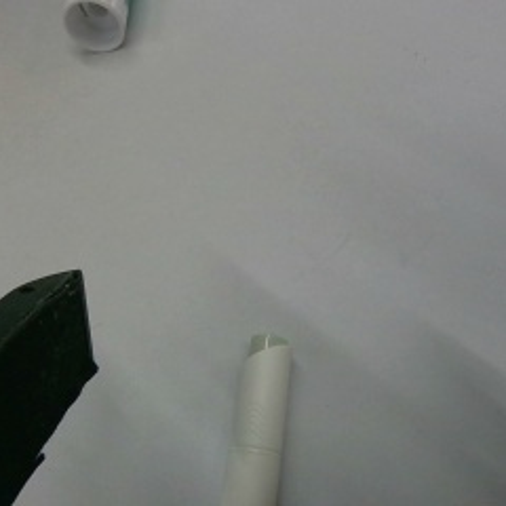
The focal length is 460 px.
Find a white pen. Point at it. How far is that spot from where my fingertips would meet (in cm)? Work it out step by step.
Where the fingertips would meet: pixel (305, 279), depth ≈ 11.2 cm
White pen: pixel (264, 420), depth ≈ 11.3 cm
Ahead = object depth - fingertip depth = 11.3 - 11.2 = 0.1 cm
Right of the fingertips ≈ -1.0 cm
Down from the fingertips ≈ 3.5 cm
Straight-line distance = √(ahead² + right² + down²) = √(0.1² + (-1.0)² + 3.5²) = 3.6 cm
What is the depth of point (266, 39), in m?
0.195
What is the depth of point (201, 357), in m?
0.130
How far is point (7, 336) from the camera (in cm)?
6.6
